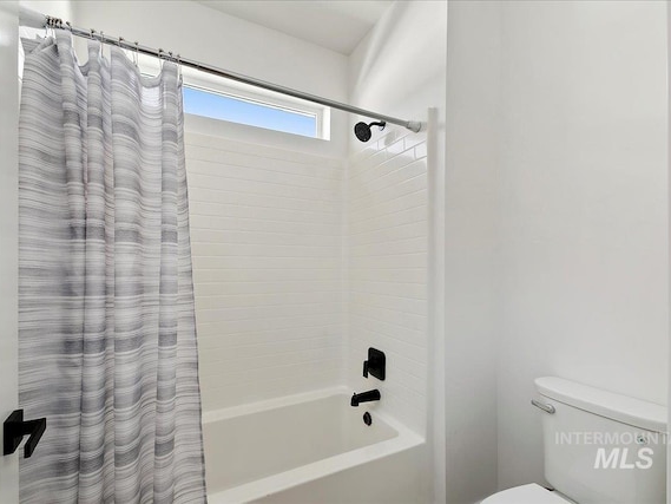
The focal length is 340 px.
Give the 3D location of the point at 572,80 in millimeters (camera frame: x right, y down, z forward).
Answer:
(928, -671, 1365)

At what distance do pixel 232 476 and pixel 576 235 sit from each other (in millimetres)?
1932

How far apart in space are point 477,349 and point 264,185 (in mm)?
1397

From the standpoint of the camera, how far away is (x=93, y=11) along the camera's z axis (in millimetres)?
1575

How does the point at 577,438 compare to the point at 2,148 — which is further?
the point at 577,438

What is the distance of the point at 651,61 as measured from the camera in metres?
1.15

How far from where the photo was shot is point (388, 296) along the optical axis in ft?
5.82

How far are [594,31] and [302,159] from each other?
1431mm

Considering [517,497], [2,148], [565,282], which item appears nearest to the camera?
[2,148]

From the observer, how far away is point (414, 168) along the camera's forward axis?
162 centimetres

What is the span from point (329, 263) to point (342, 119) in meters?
0.96

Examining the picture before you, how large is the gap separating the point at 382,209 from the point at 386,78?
727 millimetres

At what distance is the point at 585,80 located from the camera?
132cm

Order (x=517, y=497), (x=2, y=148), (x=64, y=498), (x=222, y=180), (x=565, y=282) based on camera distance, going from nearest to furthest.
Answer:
(x=2, y=148) → (x=64, y=498) → (x=517, y=497) → (x=565, y=282) → (x=222, y=180)

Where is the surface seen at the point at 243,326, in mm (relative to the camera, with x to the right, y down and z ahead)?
(-524, 421, 1896)

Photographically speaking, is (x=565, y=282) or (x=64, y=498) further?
(x=565, y=282)

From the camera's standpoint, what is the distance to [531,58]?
1517 millimetres

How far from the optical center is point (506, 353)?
1.57m

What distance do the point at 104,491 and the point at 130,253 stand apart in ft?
2.17

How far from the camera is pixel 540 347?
144 centimetres

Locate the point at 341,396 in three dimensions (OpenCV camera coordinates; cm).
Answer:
(3, 88, 207)

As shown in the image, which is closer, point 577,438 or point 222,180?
point 577,438

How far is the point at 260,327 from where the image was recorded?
6.36ft
